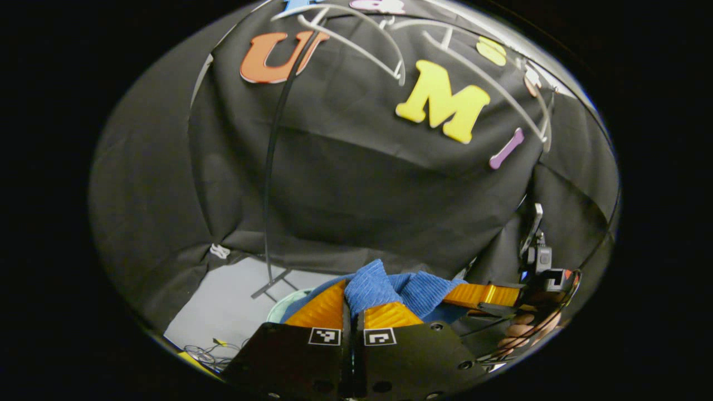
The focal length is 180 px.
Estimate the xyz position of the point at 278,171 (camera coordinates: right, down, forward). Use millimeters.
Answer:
(-298, -140, 631)

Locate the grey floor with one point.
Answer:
[223, 312]

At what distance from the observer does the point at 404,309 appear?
88 millimetres

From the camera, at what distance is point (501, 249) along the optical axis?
2.460 ft

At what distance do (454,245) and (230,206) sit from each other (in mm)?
1270

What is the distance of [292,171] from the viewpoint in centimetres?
63.6

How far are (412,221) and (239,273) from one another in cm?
107.2

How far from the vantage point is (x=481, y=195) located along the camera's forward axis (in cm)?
71.3

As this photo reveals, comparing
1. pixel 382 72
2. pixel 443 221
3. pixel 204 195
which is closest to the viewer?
pixel 382 72

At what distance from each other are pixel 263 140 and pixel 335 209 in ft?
1.45

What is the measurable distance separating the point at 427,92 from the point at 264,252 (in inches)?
50.53

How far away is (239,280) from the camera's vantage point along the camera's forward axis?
2.635ft

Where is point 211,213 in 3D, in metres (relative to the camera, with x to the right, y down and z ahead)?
(-0.755, 0.055, 0.701)

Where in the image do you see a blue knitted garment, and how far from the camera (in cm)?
[372, 287], 10.8 cm

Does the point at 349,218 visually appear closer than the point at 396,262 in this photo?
Yes

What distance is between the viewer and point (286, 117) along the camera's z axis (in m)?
0.49

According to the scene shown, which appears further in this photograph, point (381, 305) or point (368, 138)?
point (368, 138)

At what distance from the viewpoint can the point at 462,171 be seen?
660mm

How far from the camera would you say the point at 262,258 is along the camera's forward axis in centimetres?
101.0
